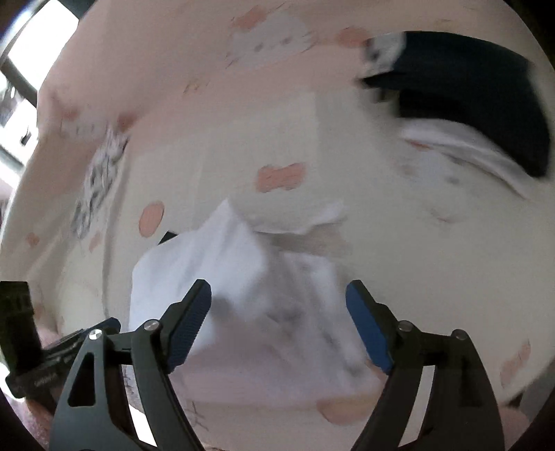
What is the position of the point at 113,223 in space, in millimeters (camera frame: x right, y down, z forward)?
(-317, -9, 327)

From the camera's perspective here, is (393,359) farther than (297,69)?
No

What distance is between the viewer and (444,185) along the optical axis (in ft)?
0.57

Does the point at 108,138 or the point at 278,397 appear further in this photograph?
the point at 108,138

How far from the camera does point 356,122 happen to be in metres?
0.24

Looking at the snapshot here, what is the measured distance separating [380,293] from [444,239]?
0.280 feet

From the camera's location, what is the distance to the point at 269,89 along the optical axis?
1.052ft

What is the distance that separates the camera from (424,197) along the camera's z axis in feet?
0.59

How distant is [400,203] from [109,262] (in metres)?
0.45

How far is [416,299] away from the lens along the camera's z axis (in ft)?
0.49

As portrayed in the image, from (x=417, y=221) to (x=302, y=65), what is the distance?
36.3 cm

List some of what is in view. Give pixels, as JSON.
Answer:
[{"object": "bright window", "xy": [20, 58]}]

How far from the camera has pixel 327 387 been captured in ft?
0.45

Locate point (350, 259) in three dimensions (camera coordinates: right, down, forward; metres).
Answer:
(0.067, 0.028, 0.184)

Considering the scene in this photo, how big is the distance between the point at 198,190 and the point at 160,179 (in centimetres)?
10.6

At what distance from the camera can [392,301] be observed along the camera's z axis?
0.16 m

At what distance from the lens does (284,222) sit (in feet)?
0.71

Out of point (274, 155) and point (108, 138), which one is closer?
point (274, 155)
